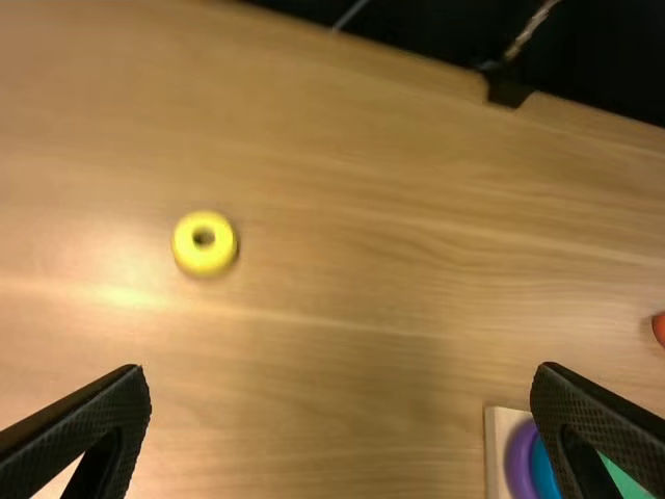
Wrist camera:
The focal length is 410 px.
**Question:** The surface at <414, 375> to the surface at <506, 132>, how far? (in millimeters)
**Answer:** It comes to 323 millimetres.

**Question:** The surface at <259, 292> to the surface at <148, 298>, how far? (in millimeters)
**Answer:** It comes to 81 millimetres.

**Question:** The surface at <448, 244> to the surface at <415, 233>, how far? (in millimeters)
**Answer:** It comes to 35 millimetres.

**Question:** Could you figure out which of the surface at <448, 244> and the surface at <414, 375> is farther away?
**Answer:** The surface at <448, 244> is farther.

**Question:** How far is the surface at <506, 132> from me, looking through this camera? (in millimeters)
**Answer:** 486 millimetres from the camera.

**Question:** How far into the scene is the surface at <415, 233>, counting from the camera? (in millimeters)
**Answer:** Its depth is about 386 millimetres.

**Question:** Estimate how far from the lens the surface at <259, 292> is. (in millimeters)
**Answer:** 320 millimetres, roughly.

